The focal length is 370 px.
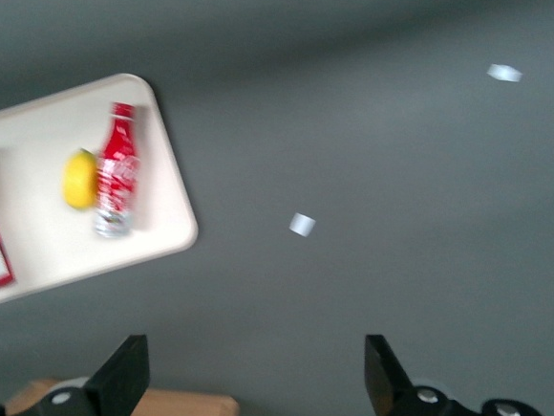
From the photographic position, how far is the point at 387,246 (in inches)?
22.81

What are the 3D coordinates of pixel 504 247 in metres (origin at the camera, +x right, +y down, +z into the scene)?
(0.365, 0.063, 0.585)

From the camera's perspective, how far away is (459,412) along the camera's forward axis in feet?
0.31

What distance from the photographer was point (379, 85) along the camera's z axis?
54.8 cm

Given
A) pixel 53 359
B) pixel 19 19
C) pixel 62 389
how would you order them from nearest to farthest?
1. pixel 62 389
2. pixel 19 19
3. pixel 53 359

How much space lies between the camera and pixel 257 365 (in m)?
0.60

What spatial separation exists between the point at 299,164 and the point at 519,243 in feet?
1.23

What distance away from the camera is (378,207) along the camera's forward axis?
0.57 m

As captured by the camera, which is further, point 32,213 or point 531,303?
point 531,303

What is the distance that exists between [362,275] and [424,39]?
1.202 ft

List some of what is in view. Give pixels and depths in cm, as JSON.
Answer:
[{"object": "tray", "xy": [166, 236], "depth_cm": 56.7}]

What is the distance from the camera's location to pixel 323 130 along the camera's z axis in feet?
1.82

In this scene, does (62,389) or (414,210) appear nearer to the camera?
(62,389)

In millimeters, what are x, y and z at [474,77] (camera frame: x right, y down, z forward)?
(295, -194, 551)

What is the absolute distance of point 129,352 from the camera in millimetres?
123

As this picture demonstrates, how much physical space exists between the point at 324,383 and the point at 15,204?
1.859ft

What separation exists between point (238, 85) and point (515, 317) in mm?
581

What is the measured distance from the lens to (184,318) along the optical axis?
23.06 inches
